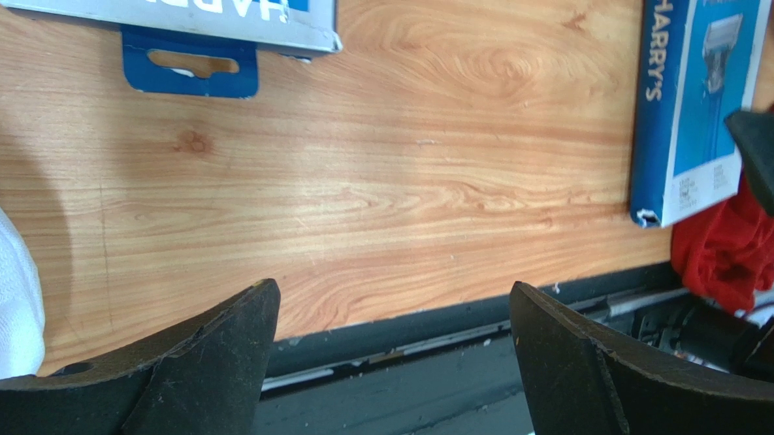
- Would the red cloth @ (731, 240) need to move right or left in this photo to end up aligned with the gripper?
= left
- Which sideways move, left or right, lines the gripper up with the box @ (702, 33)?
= right
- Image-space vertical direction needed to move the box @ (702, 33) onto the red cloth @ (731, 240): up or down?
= down
